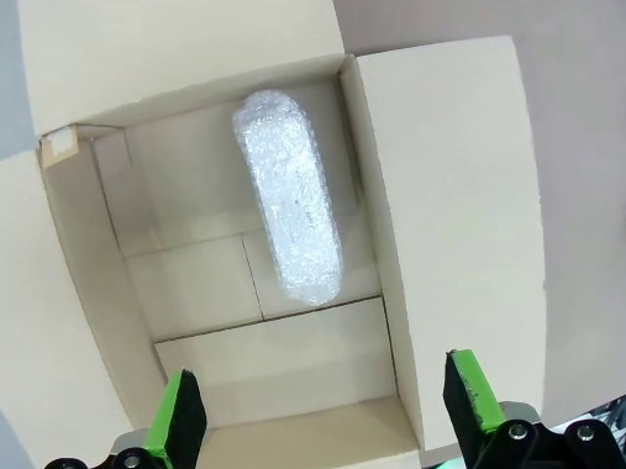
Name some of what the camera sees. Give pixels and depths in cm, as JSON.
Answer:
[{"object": "cardboard box", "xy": [447, 190], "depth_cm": 31.4}]

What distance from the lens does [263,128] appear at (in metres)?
0.324

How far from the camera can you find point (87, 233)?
14.12 inches

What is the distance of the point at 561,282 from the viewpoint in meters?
0.457

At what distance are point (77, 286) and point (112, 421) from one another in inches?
4.94

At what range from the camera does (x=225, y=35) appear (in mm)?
281

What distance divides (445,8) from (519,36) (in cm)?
8.3

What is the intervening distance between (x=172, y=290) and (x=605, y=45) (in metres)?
0.543

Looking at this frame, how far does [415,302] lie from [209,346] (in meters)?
0.228

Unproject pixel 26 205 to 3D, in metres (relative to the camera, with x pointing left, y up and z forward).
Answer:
(0.222, 0.024, 0.298)

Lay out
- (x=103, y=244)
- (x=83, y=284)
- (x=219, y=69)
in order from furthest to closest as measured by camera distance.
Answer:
(x=103, y=244), (x=83, y=284), (x=219, y=69)

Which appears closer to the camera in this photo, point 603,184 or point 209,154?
point 209,154

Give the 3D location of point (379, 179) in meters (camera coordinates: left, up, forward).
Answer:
(-0.049, 0.040, 0.325)

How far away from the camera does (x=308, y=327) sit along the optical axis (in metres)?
0.448

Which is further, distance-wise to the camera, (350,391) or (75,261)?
(350,391)

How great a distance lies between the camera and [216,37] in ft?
0.923

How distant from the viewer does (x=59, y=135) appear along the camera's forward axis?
0.963ft

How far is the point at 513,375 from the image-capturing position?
35.5cm
